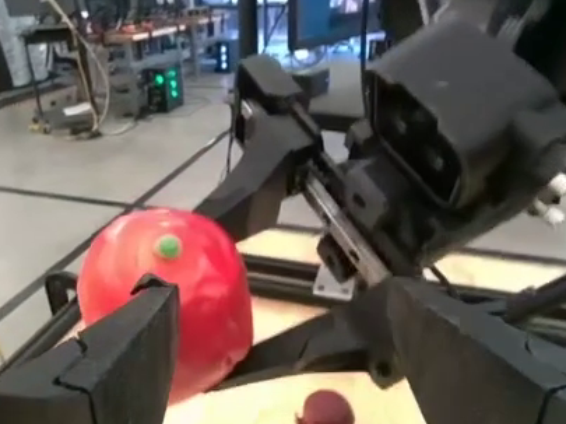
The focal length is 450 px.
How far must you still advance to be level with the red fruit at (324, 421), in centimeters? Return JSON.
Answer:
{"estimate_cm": 21.4}
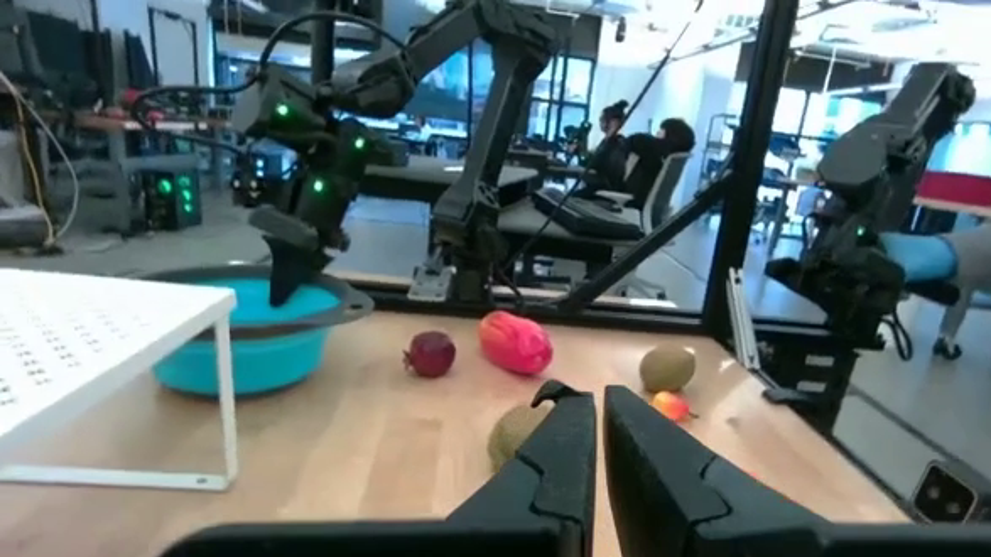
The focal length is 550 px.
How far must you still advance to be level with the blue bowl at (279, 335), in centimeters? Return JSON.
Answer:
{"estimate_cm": 30.8}
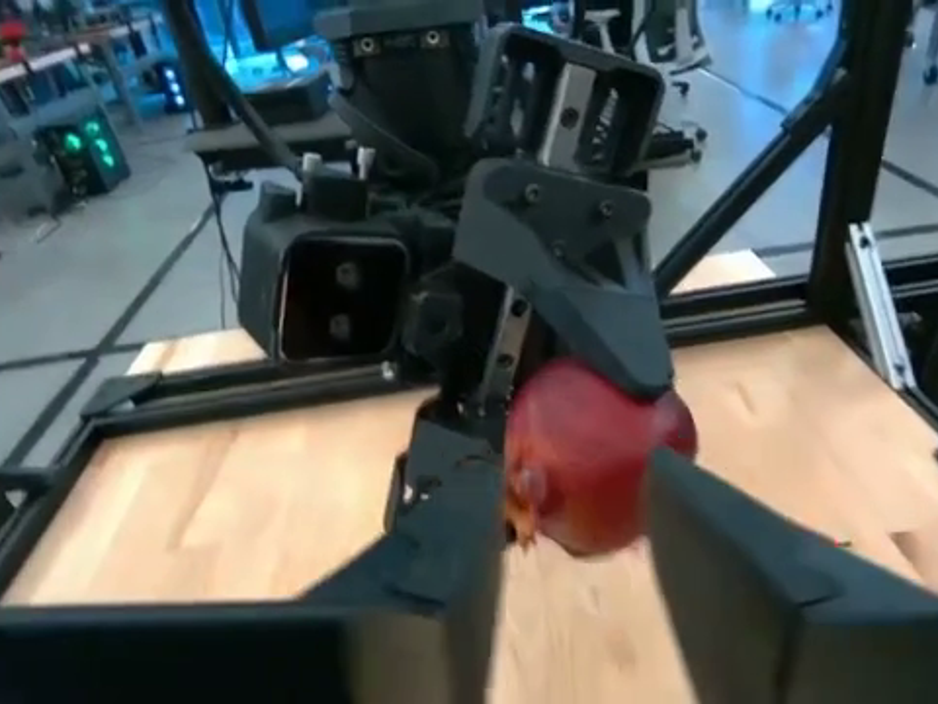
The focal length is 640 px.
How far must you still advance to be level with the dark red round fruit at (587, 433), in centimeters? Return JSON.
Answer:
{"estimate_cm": 2.7}
